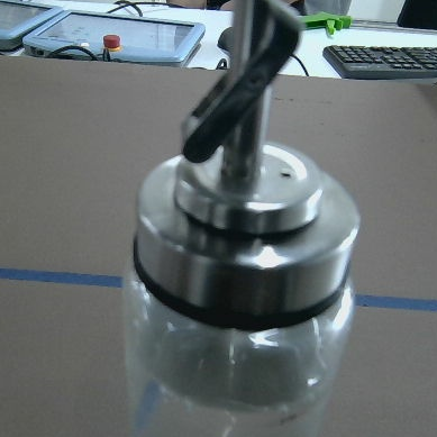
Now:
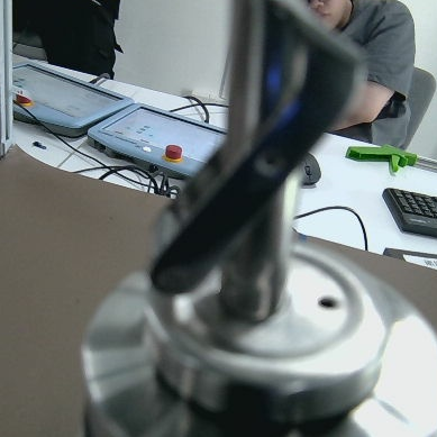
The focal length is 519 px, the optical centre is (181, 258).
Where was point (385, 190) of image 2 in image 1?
[325, 48]
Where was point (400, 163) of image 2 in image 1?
[336, 26]
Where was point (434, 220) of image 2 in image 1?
[374, 65]
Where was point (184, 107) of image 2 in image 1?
[115, 9]
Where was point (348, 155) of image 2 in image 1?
hidden
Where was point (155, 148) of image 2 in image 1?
[93, 43]
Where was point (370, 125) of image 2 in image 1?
[302, 2]
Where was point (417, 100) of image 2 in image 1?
out of view
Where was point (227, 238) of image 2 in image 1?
moved
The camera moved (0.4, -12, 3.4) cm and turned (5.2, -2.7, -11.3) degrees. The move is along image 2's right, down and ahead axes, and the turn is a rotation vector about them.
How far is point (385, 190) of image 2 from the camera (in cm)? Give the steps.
Same point in image 1: (325, 48)
Lens distortion: small
With the camera's turn undone = (325, 48) rotated by (-5.2, 2.7, 11.3) degrees = (380, 132)
Parallax in y = 132 − 190 = -58 px
Pixels from centre = 132 − 258 = -126 px
Depth = (focal length × move down − pixels from centre × move ahead) ÷ parallax = (519 × (-12) − (-126) × 3.4) ÷ (-58) = (-6228 − (-428.4)) ÷ (-58) = -5799.6 ÷ (-58) = 100.0 cm
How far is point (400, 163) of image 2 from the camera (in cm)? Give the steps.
Same point in image 1: (336, 26)
Lens distortion: small
With the camera's turn undone = (336, 26) rotated by (-5.2, 2.7, 11.3) degrees = (395, 113)
Parallax in y = 113 − 163 = -50 px
Pixels from centre = 113 − 258 = -145 px
Depth = (focal length × move down − pixels from centre × move ahead) ÷ parallax = (519 × (-12) − (-145) × 3.4) ÷ (-50) = (-6228 − (-493)) ÷ (-50) = -5735 ÷ (-50) = 114.7 cm
